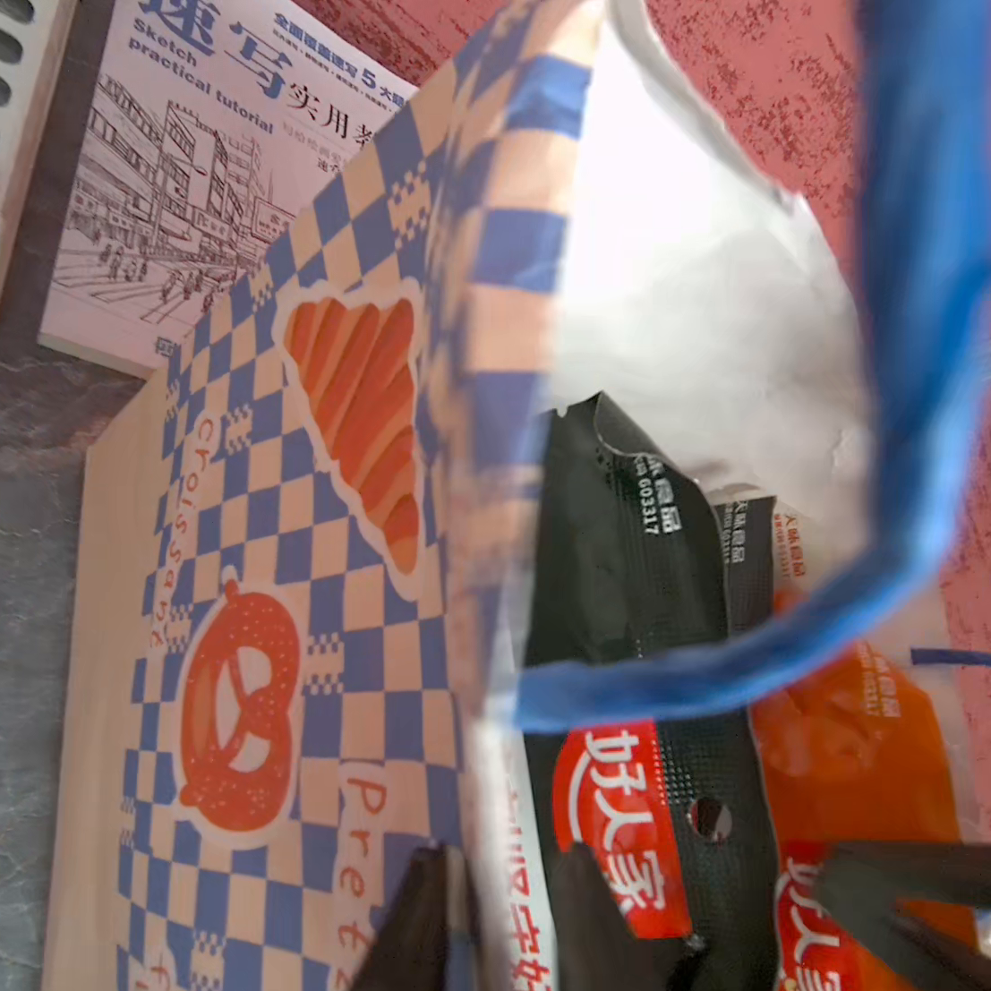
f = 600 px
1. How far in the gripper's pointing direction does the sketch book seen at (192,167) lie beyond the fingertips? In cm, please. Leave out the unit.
31
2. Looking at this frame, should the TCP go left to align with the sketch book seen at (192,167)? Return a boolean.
True
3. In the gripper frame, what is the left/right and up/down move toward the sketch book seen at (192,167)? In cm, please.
left: 17 / up: 11
